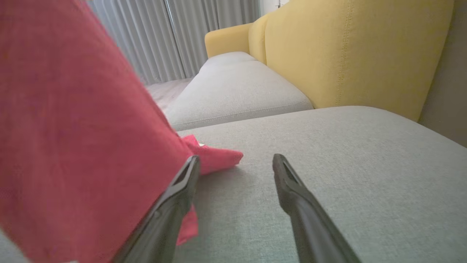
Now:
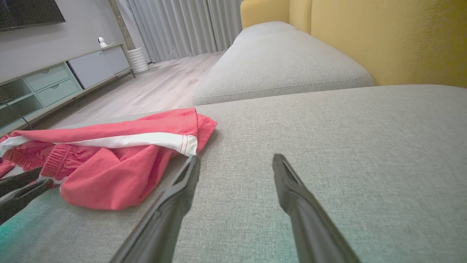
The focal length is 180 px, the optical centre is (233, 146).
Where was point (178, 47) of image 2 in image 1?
[146, 75]
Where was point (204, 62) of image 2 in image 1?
[173, 88]
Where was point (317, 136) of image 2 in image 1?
[252, 154]
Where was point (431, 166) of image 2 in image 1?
[326, 170]
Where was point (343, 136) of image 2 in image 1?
[271, 153]
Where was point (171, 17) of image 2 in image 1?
[138, 47]
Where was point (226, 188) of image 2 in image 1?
hidden
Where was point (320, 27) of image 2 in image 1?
[272, 58]
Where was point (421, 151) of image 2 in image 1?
[321, 160]
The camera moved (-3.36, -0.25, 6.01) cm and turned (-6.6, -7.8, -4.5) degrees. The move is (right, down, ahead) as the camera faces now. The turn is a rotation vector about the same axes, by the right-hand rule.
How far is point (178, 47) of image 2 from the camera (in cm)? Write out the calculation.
In image 1: (146, 75)
Lens distortion: small
Corrected for the turn = (146, 75) rotated by (6.6, 7.8, 4.5) degrees = (177, 49)
Disparity in y = 49 - 47 = 2 px, too small to triangulate
Depth by eye ≈ 342.3 cm
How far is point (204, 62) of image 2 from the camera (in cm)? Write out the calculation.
In image 1: (173, 88)
Lens distortion: small
Corrected for the turn = (173, 88) rotated by (6.6, 7.8, 4.5) degrees = (203, 63)
Disparity in x = 203 - 204 = -1 px, too small to triangulate
Depth by eye ≈ 273.1 cm
